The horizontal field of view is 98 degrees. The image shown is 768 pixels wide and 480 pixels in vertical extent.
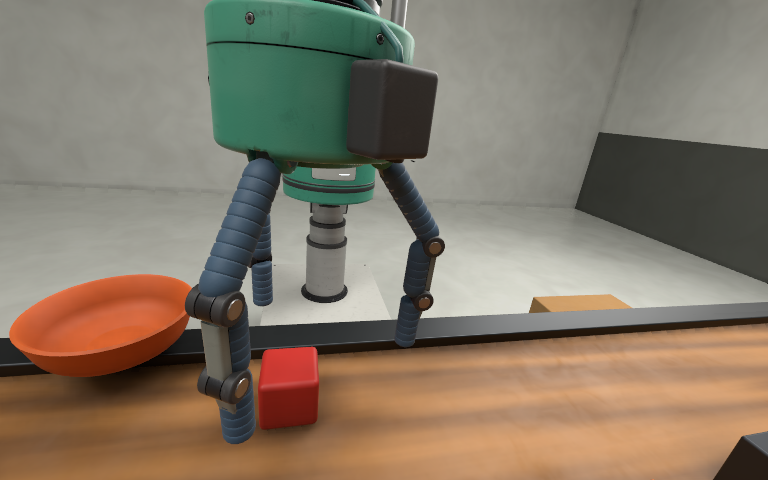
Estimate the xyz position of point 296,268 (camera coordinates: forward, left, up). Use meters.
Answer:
(1.615, 0.420, -0.137)

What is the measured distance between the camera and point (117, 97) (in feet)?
10.835

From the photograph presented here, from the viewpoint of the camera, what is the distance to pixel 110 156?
3.472 meters

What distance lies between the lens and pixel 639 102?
13.469 feet

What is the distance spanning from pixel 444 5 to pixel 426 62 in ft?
1.906

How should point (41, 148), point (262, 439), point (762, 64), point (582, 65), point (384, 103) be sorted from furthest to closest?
point (582, 65) > point (41, 148) > point (762, 64) > point (262, 439) > point (384, 103)

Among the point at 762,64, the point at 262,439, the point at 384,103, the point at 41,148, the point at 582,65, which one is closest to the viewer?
the point at 384,103

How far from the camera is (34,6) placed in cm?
293.4

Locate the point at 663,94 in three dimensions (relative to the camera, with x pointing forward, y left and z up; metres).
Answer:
(3.835, -3.187, 1.659)

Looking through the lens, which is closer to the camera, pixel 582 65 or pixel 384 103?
pixel 384 103

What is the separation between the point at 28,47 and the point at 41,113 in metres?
0.561

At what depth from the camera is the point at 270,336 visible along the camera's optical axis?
30.8 cm

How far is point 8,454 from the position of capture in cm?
20.2

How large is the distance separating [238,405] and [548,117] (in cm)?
508.1

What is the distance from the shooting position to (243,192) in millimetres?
140

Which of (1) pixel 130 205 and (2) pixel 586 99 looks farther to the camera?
(2) pixel 586 99

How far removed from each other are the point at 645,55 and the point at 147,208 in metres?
5.746

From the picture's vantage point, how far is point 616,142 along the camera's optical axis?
4.391m

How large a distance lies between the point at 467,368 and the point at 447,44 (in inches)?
166.97

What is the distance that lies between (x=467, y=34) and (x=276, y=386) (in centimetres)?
444.6

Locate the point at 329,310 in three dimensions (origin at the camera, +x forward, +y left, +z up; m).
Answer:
(1.313, 0.213, -0.275)

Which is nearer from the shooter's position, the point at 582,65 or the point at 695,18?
the point at 695,18

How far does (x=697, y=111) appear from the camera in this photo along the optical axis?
11.499 feet
